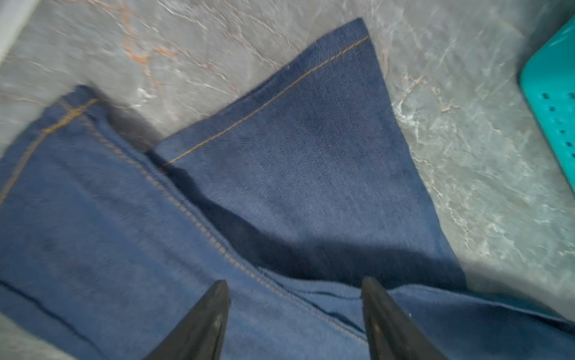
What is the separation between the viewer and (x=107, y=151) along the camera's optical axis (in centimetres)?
12.6

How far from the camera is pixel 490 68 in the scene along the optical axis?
15.1 centimetres

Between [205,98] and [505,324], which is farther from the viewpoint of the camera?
[505,324]

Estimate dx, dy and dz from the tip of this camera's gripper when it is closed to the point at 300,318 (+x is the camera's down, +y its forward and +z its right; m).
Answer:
(0.063, 0.081, 0.010)

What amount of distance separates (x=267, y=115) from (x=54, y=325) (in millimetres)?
218

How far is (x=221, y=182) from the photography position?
14.6 centimetres

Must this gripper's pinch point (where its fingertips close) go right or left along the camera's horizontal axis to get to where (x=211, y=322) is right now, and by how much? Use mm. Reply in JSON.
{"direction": "left", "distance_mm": 29}

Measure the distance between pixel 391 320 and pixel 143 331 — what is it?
7.56 inches

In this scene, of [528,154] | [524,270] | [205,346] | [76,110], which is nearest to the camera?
[205,346]

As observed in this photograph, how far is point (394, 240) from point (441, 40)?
0.144 m

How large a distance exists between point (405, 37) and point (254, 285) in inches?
8.10

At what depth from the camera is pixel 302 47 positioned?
5.33 inches

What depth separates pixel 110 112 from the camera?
0.434 ft

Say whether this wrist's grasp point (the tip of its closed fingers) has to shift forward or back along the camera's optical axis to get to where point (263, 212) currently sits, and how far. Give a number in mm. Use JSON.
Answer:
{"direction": "forward", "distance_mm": 58}

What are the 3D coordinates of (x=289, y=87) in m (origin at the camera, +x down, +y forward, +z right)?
(-0.058, 0.139, 0.000)

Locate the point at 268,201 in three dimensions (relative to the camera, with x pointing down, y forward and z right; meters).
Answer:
(0.017, 0.151, -0.015)

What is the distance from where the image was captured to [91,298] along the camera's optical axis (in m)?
0.151

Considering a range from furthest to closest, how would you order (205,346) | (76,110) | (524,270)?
(524,270) → (76,110) → (205,346)

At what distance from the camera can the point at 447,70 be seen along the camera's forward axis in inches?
5.84

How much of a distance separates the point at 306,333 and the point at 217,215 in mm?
127

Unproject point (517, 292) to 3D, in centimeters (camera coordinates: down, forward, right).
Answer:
(10.5, 19.6, 22.2)

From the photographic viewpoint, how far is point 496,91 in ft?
0.509

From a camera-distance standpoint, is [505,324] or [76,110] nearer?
[76,110]

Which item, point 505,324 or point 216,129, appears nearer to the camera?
point 216,129

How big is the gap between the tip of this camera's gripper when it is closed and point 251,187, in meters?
0.075

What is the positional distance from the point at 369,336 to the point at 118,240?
0.543 ft

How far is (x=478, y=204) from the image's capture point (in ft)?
0.566
